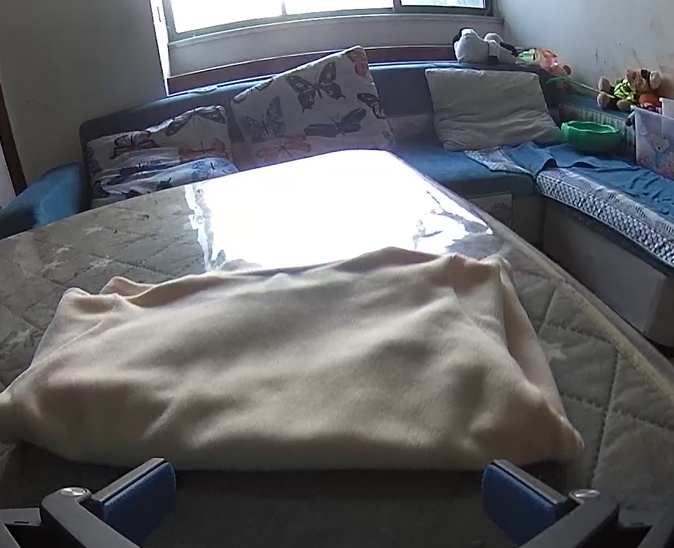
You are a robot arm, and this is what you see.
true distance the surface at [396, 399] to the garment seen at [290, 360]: 59 millimeters
